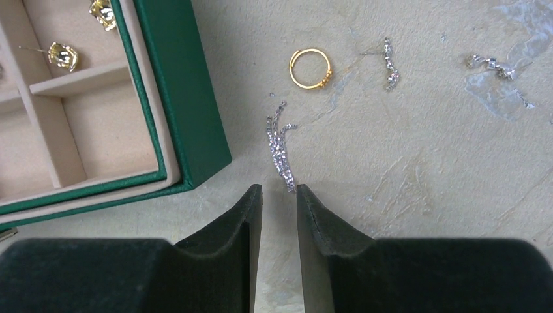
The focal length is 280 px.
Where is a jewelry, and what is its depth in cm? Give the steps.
Position in the image: (298, 52)
Edges: (307, 48), (313, 88)
Size in pixels = sqrt((313 - 307)^2 + (88 - 48)^2) = 40 px
Real size ≈ 2.1 cm
Distance = focal length * real size / size in pixels = 280 * 2.1 / 40 = 14.7 cm
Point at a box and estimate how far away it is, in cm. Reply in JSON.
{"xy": [114, 141], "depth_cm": 12.3}
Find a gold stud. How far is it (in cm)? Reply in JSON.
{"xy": [104, 19], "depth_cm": 11.2}
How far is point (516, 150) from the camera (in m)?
0.15
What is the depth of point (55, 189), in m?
0.11
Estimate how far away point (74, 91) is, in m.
0.12
